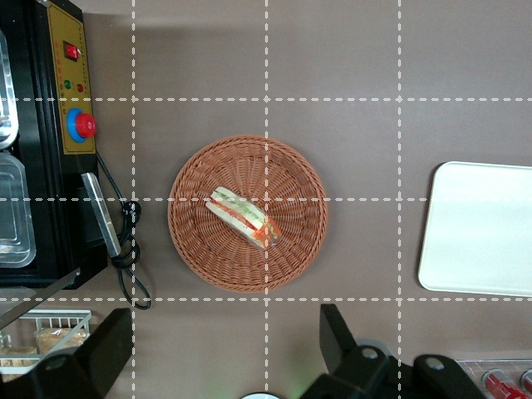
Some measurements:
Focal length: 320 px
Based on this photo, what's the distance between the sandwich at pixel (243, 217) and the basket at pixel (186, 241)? about 14.2cm
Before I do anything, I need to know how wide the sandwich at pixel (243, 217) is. about 5.0cm
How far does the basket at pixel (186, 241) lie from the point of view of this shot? about 61.0cm
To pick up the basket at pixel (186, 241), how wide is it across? about 29.2cm
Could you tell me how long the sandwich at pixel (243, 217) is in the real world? about 14.8cm
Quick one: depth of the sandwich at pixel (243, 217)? about 53.8cm
